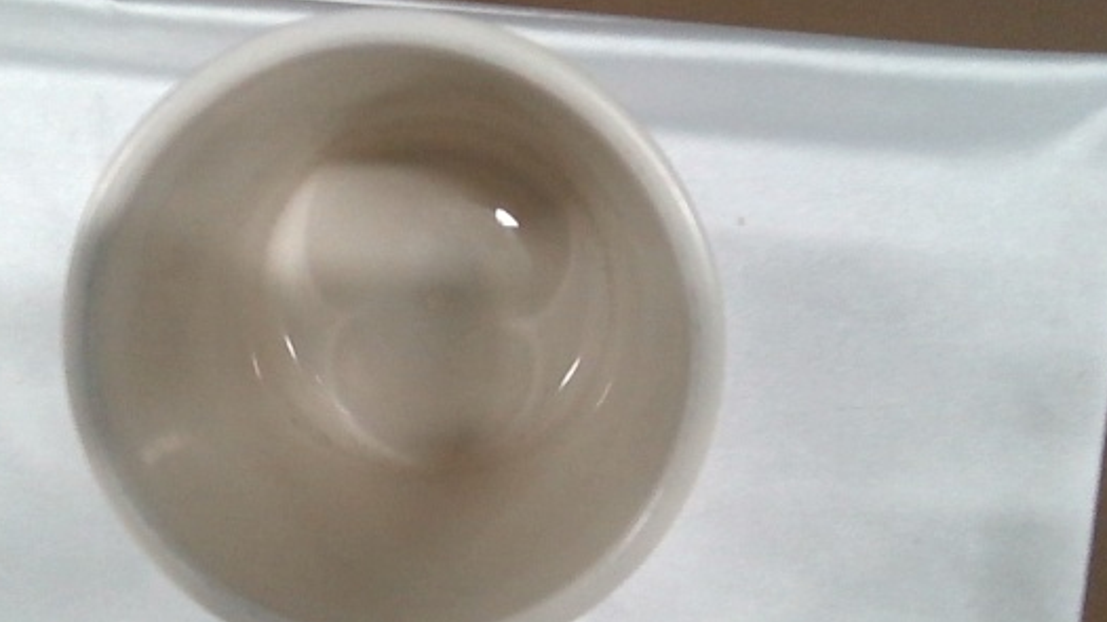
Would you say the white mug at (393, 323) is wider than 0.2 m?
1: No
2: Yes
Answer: 1
